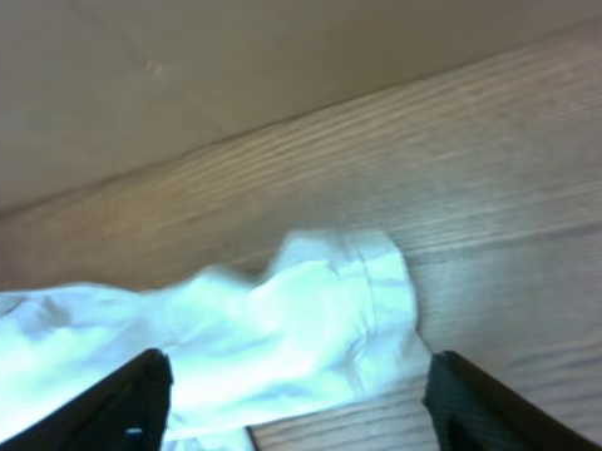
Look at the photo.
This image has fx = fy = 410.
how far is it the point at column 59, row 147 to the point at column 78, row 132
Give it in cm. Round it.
3 centimetres.
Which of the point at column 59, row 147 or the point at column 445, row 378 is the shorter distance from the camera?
The point at column 445, row 378.
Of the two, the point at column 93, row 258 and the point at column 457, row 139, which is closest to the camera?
The point at column 457, row 139.
